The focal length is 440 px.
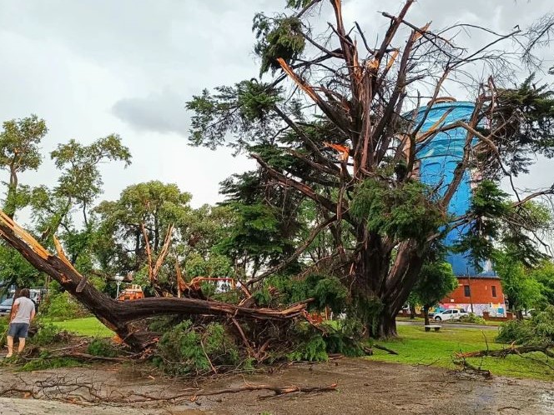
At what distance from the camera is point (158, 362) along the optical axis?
8.28 metres

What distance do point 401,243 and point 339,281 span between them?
406 cm

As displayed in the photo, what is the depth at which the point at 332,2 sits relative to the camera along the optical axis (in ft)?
50.7

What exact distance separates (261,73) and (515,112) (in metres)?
8.36

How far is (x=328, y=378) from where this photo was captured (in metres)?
8.00

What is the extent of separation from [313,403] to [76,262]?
2053 cm

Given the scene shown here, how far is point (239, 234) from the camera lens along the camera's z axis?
14747mm

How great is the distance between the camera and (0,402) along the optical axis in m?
4.08

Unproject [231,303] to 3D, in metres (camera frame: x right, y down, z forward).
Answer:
(-1.05, 2.22, 10.18)

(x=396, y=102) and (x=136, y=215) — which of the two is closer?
(x=396, y=102)

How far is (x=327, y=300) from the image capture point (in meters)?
11.6

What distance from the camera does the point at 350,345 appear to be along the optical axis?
11438 mm

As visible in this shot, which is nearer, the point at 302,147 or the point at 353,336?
the point at 353,336

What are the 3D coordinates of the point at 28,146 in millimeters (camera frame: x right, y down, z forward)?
(-13906, -3436, 24834)

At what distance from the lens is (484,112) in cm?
1450

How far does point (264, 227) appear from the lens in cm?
1428

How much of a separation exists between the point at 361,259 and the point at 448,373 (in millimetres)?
7069

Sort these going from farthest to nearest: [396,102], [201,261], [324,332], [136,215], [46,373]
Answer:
[136,215], [201,261], [396,102], [324,332], [46,373]

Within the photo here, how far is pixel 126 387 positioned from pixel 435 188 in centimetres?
842

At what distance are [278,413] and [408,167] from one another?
383 inches

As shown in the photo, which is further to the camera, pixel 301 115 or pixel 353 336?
pixel 301 115

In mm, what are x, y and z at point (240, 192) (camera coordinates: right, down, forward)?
(-1335, -537, 16286)

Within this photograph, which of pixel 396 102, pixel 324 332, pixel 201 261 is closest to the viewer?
pixel 324 332
